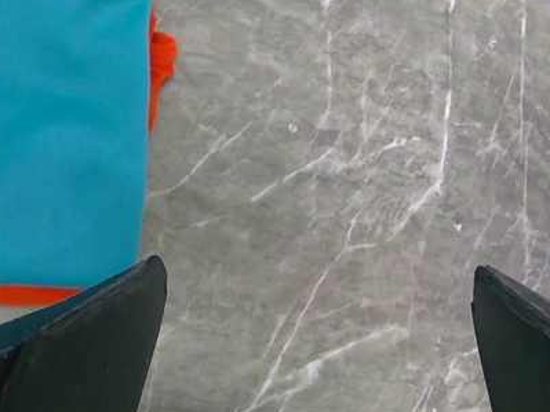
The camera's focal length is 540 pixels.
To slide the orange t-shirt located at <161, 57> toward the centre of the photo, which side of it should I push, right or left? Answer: Left.
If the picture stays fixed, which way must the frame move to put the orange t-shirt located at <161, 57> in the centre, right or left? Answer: Left.
